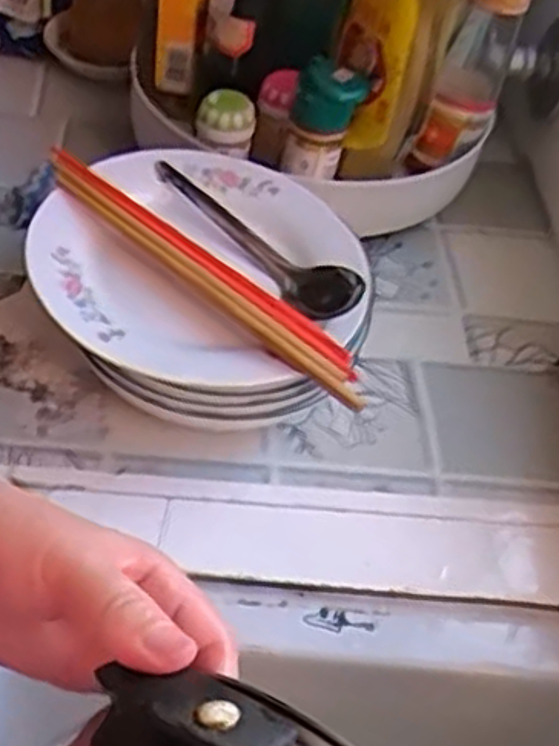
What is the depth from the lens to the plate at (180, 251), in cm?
56.0
